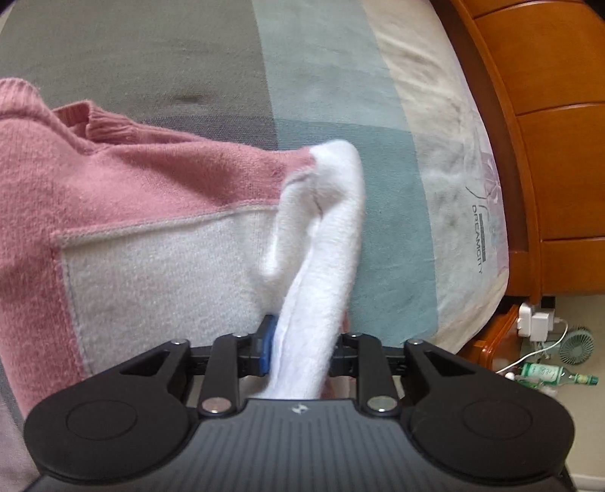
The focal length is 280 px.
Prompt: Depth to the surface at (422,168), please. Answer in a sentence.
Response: The estimated depth of the surface at (422,168) from the camera is 29.1 cm.

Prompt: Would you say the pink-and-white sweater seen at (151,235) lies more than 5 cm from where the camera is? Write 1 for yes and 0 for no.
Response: 1

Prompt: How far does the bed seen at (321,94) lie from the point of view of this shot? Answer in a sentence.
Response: The estimated depth of the bed seen at (321,94) from the camera is 22.1 cm.

